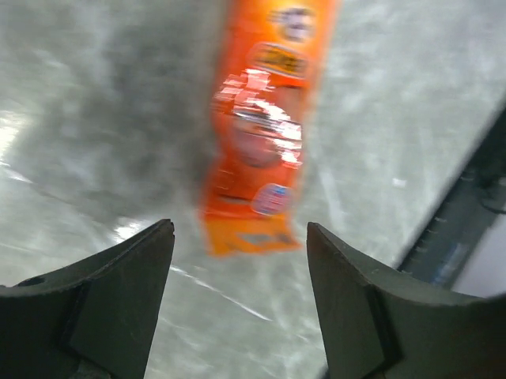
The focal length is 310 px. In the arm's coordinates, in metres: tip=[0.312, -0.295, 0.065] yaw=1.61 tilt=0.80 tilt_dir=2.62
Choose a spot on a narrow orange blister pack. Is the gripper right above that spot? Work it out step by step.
Narrow orange blister pack: at (277, 43)
Going straight down, the gripper lands at: (211, 208)
Gap right in the picture ≈ 0.039 m
Gap up in the picture ≈ 0.094 m
Picture right, in the arm's axes = (cos(yaw), sin(yaw)) = (cos(1.61), sin(1.61)) = (-0.039, 0.999)
Picture up, in the arm's axes = (-sin(yaw), cos(yaw)) = (-0.999, -0.039)
Move = gap right * picture right + gap up * picture up = 0.039 * (-0.039, 0.999) + 0.094 * (-0.999, -0.039) = (-0.095, 0.035) m
Target = tip + move = (0.312, -0.295) + (-0.095, 0.035) = (0.217, -0.260) m
Distance to move = sqrt((-0.095)^2 + 0.035^2) = 0.101 m
Lined up (within 0.02 m)? 0.101 >= 0.02, so no
